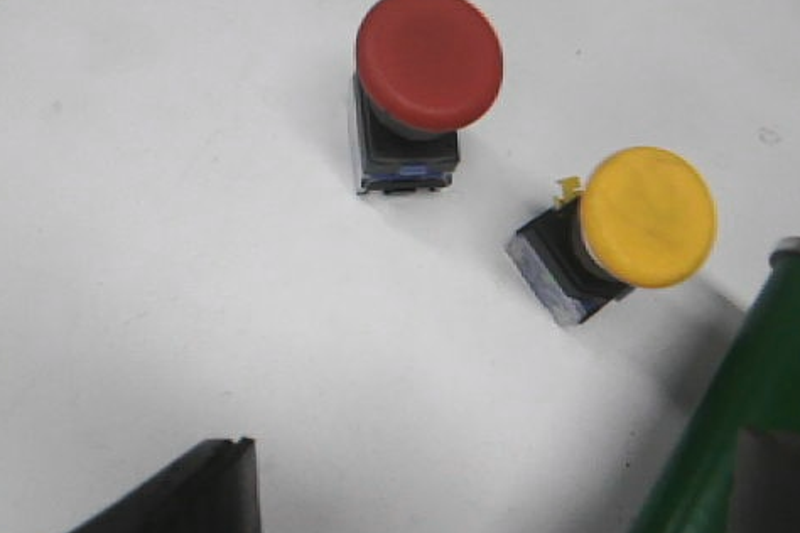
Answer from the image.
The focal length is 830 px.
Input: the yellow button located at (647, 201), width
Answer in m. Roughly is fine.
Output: 0.04
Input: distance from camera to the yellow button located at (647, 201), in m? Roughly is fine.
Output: 0.22
